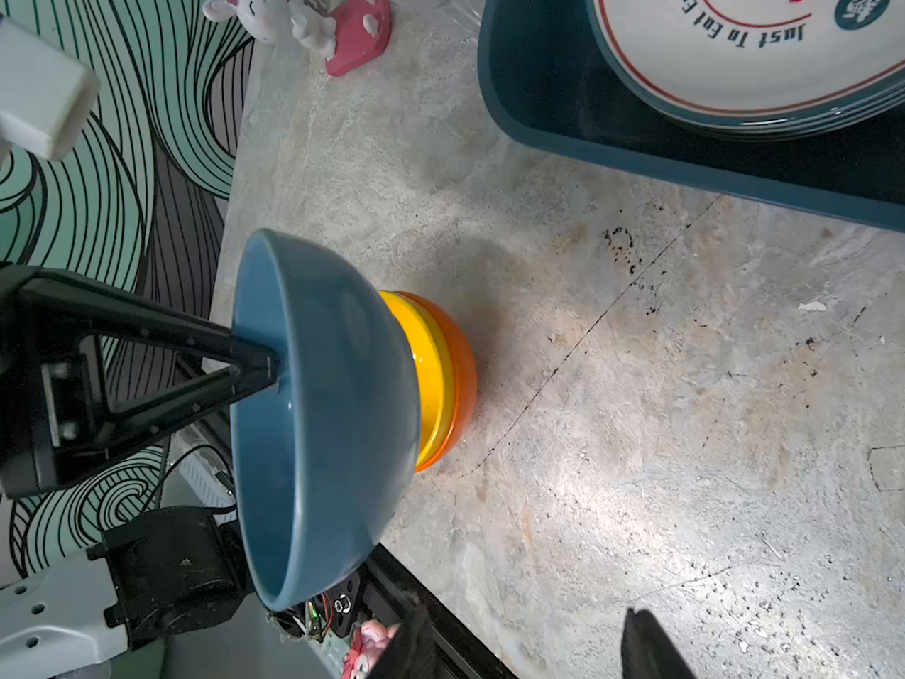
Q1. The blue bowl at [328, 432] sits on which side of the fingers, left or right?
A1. left

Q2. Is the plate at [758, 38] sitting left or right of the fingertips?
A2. right

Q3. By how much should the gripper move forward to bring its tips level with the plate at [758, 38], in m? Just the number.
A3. 0.191

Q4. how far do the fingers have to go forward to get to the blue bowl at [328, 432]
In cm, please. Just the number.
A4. 5.1

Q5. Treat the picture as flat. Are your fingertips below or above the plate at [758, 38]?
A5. below

